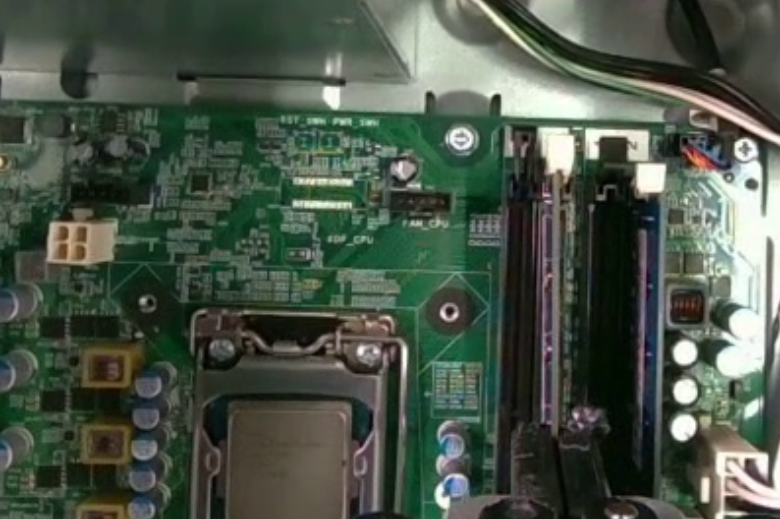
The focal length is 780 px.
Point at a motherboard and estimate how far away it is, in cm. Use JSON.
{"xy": [187, 339], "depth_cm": 19.2}
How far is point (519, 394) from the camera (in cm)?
19.2
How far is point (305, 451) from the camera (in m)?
0.187
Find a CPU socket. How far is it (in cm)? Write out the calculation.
Position in the image: (301, 405)
Edges: (195, 445), (401, 449)
Apparent span = √((401 − 195)² + (449 − 445)²) = 206 px
True span ≈ 5.0 cm
Distance from the camera = focal length × true span / apparent span = 780 × 5.0 / 206 = 18.9 cm
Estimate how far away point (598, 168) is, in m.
0.192
